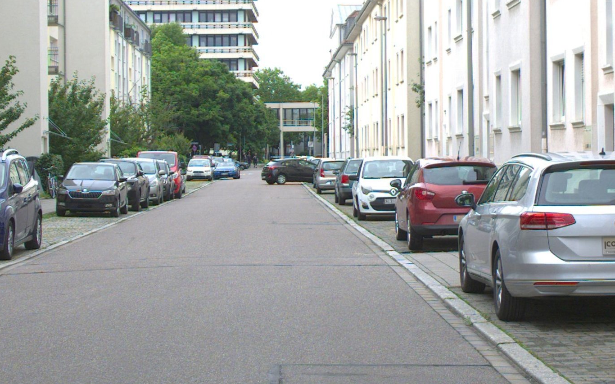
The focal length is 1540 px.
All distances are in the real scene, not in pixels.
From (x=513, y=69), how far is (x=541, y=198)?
27.9 metres

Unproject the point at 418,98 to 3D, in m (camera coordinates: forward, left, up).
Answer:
(71.04, -5.12, 4.29)

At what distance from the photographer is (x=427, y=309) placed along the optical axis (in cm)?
1480

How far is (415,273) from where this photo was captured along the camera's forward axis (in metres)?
19.0

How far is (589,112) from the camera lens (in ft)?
106

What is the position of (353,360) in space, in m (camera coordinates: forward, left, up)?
(11.14, -0.33, -1.21)

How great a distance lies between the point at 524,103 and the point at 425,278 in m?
21.0

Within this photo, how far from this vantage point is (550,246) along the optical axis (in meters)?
12.6

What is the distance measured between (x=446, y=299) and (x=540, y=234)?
3321 millimetres

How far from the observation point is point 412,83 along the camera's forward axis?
74409 mm

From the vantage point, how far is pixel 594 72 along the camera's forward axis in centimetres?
3241

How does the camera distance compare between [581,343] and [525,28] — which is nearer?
[581,343]

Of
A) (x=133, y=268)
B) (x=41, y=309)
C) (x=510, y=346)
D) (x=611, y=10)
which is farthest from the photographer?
(x=611, y=10)

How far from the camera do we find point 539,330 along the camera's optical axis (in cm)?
1282

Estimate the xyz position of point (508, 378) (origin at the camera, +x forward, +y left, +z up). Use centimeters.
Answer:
(1035, -134, -124)

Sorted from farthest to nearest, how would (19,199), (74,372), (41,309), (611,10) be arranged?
1. (611,10)
2. (19,199)
3. (41,309)
4. (74,372)

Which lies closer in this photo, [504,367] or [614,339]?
[504,367]

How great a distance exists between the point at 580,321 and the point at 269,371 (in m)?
3.97

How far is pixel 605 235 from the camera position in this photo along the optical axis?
1256 cm

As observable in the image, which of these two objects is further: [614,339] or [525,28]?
[525,28]

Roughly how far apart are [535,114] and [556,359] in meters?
26.0

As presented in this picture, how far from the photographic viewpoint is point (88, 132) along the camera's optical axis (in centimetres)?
6954

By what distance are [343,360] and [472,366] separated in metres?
0.93
